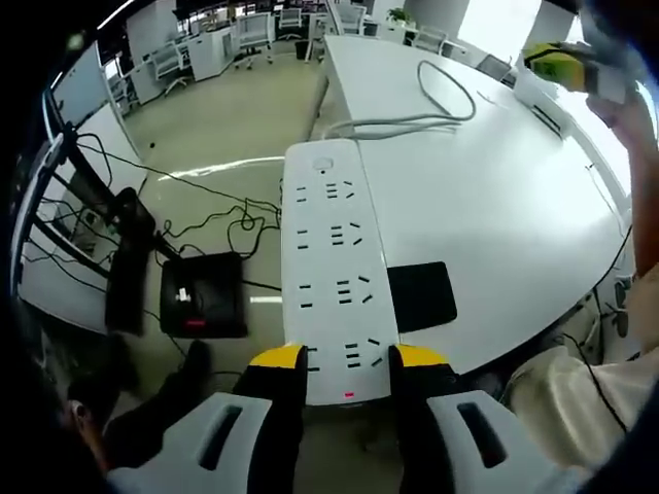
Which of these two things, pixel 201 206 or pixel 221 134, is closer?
pixel 201 206

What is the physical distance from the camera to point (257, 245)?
0.954 metres

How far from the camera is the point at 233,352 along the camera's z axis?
748mm

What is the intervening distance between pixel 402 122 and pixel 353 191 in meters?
0.163

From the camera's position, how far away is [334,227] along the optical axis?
16.0cm

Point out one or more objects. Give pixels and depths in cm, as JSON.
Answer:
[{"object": "white power strip", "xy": [335, 273], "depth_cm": 14.5}, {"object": "white table", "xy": [495, 216], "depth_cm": 20.6}]

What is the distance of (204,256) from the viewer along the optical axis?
32.74 inches

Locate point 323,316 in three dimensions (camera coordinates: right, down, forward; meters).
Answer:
(-0.013, 0.044, 0.132)

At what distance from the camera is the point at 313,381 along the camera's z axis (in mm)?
113

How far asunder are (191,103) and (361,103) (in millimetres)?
2613

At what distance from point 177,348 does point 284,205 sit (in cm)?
104.0

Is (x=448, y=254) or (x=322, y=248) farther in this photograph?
(x=448, y=254)

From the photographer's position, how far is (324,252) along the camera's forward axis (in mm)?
151

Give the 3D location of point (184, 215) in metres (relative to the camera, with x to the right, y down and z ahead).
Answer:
(-0.911, -0.175, 0.976)

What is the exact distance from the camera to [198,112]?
146.8cm

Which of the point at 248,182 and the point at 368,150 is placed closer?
the point at 368,150

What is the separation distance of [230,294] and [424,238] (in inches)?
33.38

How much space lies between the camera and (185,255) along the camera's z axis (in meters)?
0.885
